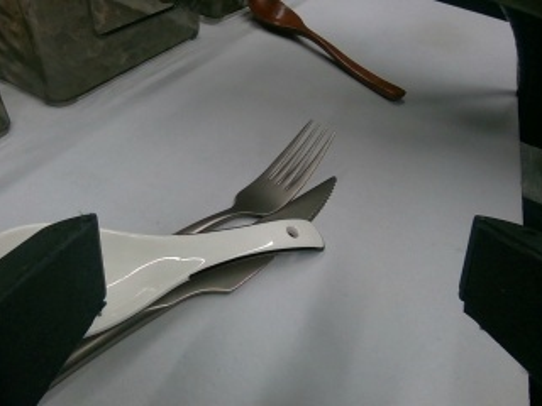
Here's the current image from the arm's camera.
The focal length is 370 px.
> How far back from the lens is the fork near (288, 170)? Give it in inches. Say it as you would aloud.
eight inches
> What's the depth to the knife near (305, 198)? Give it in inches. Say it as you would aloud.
eight inches
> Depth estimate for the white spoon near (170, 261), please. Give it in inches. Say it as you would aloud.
five inches
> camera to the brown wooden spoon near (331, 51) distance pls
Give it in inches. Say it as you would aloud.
twelve inches
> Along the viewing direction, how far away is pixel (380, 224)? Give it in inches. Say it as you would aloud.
eight inches
